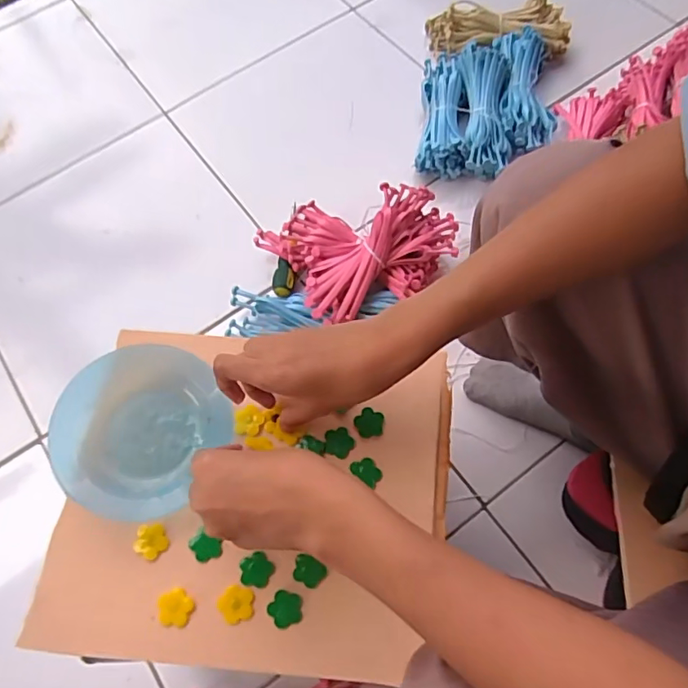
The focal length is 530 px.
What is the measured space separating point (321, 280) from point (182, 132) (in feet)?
1.325

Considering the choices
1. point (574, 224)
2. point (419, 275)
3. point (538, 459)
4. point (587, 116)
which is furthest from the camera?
point (587, 116)

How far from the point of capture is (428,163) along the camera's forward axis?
751 mm

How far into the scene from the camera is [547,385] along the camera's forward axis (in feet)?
1.376

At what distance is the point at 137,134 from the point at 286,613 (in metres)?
0.775

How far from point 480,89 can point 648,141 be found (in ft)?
1.803

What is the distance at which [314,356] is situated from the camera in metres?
0.341

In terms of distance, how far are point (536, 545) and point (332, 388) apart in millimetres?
384

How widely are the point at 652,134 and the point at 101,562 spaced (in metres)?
0.445

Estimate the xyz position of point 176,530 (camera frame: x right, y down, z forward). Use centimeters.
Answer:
(-12.2, 13.6, 38.4)

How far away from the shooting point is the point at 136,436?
405 mm

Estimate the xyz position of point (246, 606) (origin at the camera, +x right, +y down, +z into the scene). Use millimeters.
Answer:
(-68, 182, 364)

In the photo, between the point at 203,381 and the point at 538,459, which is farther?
the point at 538,459

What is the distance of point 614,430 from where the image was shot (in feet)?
1.401

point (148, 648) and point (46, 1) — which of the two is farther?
point (46, 1)

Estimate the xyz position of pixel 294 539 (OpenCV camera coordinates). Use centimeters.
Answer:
(-2.7, 10.8, 28.8)

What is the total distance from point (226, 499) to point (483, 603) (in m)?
0.149

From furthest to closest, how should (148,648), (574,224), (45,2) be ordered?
1. (45,2)
2. (148,648)
3. (574,224)

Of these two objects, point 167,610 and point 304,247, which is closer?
point 167,610

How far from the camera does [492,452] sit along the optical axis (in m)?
0.629

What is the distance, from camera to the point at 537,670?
0.223m

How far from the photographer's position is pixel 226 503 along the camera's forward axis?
11.93 inches

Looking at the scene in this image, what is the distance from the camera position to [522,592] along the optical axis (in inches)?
9.80
